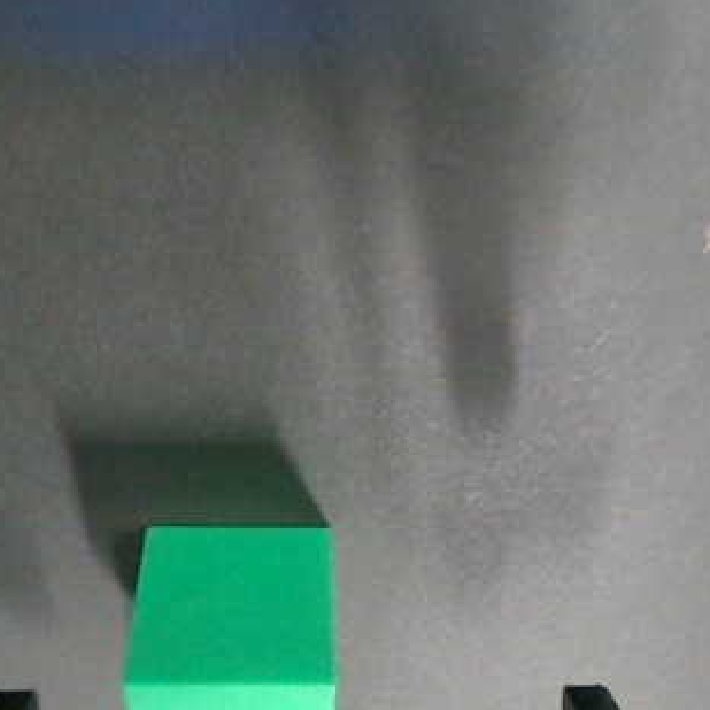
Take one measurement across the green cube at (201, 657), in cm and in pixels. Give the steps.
True span ≈ 3.4 cm
Edges: (129, 657), (334, 657)
Span in the image = 334 - 129 = 205 px
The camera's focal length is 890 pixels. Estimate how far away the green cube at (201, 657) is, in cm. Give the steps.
Depth = focal length · true span / span in the image = 890 · 3.4 / 205 = 14.8 cm
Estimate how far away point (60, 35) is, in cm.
10.9
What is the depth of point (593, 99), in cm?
11.7
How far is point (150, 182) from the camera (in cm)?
12.1
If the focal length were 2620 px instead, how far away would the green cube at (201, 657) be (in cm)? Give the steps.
Depth = focal length · true span / span in the image = 2620 · 3.4 / 205 = 43.5 cm
